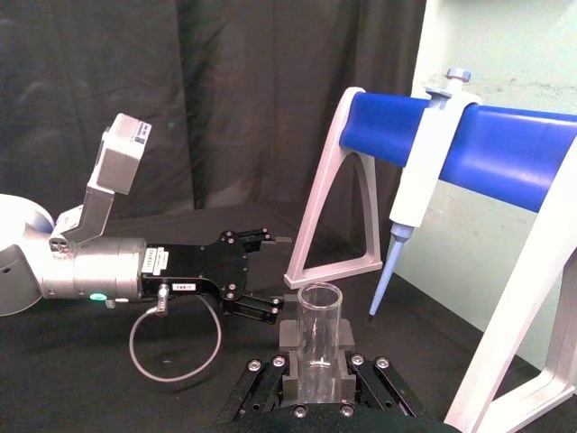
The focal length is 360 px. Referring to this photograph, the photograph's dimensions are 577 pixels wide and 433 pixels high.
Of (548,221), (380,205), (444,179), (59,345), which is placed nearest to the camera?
(548,221)

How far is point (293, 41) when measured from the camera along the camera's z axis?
705mm

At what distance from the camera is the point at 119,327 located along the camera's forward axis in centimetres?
41.7

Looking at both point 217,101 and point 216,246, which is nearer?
point 216,246

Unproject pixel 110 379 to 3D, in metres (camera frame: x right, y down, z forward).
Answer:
(-0.176, 0.161, 0.349)

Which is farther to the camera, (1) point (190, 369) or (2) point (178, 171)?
(2) point (178, 171)

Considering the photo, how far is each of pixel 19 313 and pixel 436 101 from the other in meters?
0.521

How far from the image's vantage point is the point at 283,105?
75.3 cm

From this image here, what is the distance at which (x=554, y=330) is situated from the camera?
1.063 feet

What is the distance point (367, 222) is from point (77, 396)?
0.415 metres

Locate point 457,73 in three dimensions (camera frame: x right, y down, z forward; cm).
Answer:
(13.9, -11.8, 28.8)

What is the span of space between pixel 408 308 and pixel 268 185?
1.488 ft

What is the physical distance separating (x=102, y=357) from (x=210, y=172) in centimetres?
45.4

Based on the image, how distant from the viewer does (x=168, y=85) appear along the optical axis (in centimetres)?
64.3

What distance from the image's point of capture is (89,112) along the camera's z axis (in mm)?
617

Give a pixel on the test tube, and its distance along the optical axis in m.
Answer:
(320, 336), 0.139 m

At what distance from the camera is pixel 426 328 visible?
0.444m

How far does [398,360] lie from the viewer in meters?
0.394
